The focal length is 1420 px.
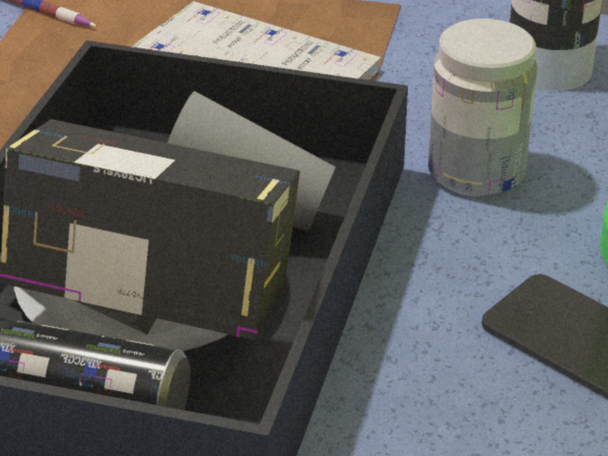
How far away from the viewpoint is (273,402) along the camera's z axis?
31.58 inches

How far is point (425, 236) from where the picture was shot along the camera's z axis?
105.0 cm

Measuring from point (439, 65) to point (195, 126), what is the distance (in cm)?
19.0

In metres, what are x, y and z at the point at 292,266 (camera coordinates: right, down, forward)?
(-0.008, 0.027, 1.014)

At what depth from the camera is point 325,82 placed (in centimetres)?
108.3

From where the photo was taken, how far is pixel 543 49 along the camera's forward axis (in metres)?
1.191

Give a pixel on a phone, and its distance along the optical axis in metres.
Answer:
(601, 349), 0.938 metres

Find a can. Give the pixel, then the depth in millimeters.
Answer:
[78,361], 862 millimeters

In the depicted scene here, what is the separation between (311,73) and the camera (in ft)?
3.567

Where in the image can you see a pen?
[37,5]

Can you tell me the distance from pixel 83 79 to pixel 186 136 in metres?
0.160

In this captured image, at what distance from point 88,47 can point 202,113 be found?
16.3cm

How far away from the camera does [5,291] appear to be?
0.993 meters

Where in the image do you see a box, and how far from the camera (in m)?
(147, 227), 0.859 m

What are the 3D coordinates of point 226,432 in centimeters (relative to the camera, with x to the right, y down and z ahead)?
(-4.3, 11.4, 78.9)

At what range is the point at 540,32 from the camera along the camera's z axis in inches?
46.55

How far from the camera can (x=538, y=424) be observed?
0.894m
